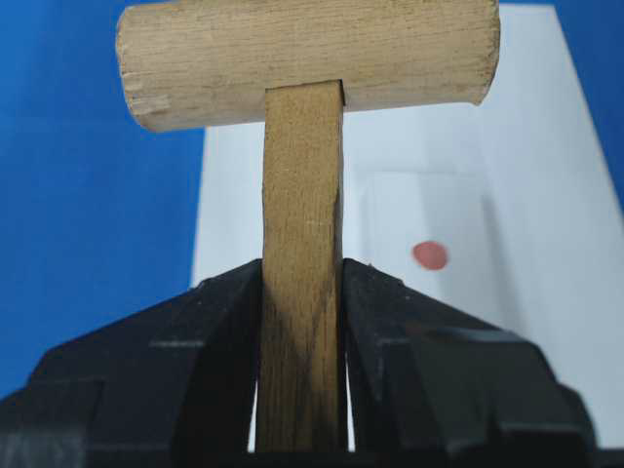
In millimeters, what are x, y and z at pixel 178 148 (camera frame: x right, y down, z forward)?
(-68, -50, 335)

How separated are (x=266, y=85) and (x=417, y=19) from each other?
0.123ft

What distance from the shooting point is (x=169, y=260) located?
1.003ft

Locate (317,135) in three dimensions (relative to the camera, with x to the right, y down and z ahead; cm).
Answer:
(0.2, -2.4, 14.2)

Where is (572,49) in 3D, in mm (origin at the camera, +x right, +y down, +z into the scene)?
(170, -125, 407)

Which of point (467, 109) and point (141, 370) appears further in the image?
point (467, 109)

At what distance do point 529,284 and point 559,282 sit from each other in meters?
0.015

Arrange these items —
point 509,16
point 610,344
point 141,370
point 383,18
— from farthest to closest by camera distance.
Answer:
point 509,16
point 610,344
point 383,18
point 141,370

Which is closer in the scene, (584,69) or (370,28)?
(370,28)

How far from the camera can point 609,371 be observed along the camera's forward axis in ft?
0.971

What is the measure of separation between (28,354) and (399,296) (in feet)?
0.746

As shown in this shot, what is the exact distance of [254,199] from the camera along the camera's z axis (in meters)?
0.336

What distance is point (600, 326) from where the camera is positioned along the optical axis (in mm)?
308

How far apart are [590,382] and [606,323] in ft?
0.110

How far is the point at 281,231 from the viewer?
136 mm

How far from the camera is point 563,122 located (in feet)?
1.238

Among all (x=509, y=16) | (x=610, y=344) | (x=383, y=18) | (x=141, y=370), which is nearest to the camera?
(x=141, y=370)

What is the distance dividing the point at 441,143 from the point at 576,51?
0.120m

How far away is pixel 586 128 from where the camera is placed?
0.375 meters

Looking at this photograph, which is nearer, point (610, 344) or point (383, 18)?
point (383, 18)

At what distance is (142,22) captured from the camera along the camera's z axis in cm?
15.3

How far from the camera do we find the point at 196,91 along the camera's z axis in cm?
15.3

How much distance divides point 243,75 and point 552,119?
0.282 m
